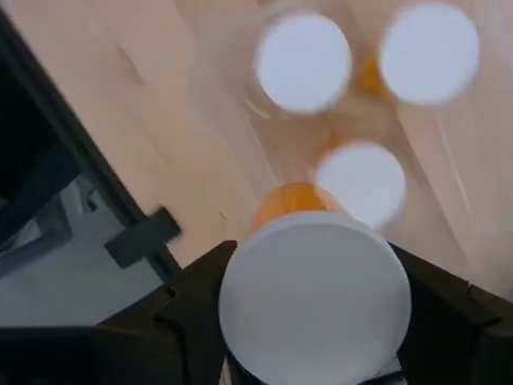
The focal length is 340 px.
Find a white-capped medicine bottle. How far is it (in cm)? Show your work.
Position in the image: (313, 297)
Opposite edges: (240, 246), (386, 362)
Span in the image = √((386 − 240)² + (362 − 246)²) = 186 px
Actual span ≈ 4.7 cm
Depth = focal length × actual span / span in the image = 340 × 4.7 / 186 = 8.6 cm
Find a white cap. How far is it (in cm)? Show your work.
Position in the image: (313, 257)
Opposite edges: (241, 245), (386, 362)
Span in the image = √((386 − 241)² + (362 − 245)²) = 186 px
Actual span ≈ 4.7 cm
Depth = focal length × actual span / span in the image = 340 × 4.7 / 186 = 8.6 cm
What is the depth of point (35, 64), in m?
0.236
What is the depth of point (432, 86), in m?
0.158
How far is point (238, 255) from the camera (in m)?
0.081
